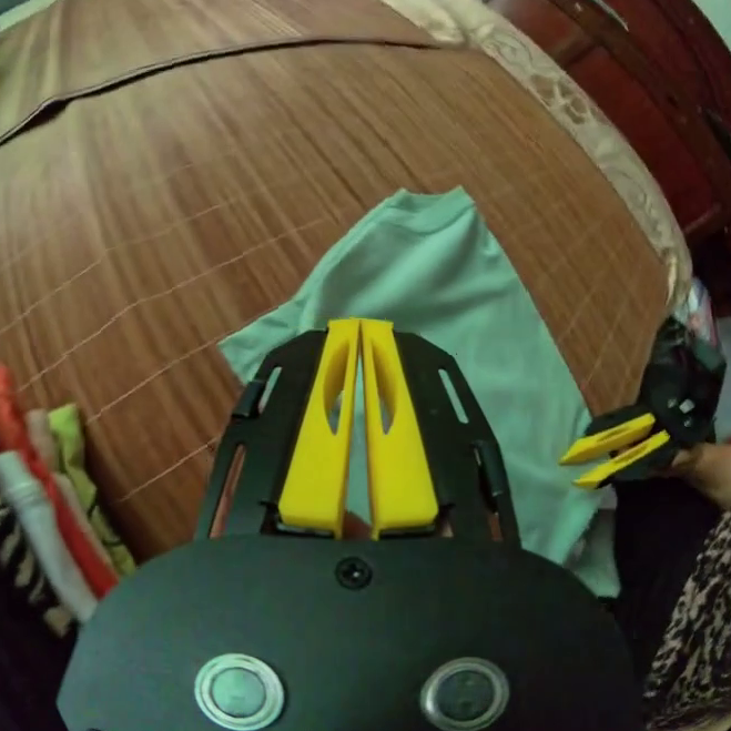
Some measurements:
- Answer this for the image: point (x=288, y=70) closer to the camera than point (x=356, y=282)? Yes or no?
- No.
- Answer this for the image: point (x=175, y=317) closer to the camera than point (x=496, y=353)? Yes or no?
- Yes.
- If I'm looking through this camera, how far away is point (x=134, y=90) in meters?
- 0.260m.
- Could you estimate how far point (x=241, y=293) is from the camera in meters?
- 0.283m.
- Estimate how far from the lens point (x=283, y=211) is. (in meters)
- 0.314m.
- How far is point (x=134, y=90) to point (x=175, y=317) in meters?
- 0.385m.
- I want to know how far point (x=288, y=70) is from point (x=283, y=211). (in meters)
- 0.313m.
